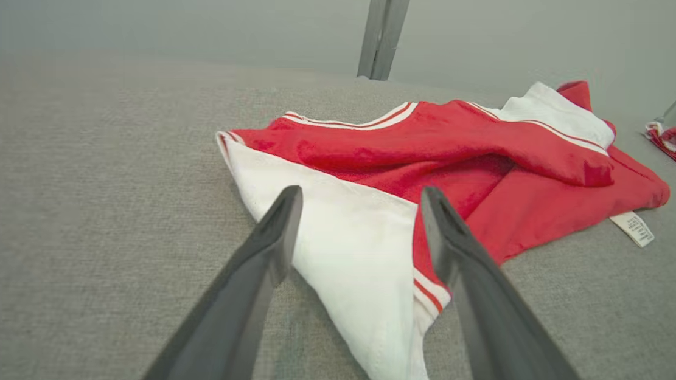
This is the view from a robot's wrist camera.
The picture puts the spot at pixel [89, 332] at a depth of 133 mm.
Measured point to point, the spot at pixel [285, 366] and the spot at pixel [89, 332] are 89 mm apart.
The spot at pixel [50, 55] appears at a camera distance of 306 mm.
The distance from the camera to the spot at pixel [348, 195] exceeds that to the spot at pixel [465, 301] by 107 mm.
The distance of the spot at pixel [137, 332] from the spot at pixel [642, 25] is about 1060 mm.
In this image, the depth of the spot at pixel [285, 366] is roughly 135 mm.
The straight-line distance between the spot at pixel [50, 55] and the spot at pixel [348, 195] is 367 mm.
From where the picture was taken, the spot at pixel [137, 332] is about 136 mm away.
